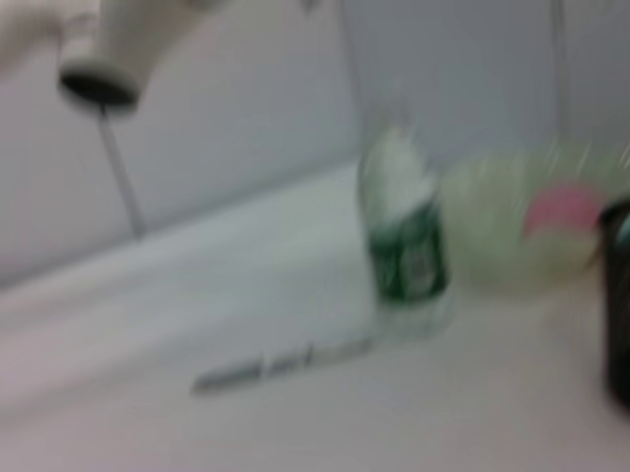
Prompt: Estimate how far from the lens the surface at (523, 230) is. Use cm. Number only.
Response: 47

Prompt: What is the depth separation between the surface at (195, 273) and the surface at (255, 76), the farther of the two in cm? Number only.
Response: 22

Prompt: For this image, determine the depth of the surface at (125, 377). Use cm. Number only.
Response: 48

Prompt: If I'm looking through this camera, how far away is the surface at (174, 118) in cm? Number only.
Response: 84

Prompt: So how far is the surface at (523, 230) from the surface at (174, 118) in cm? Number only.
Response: 55

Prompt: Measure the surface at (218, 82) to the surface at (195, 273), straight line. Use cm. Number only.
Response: 33

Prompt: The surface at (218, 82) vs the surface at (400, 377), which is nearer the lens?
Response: surface at (400, 377)

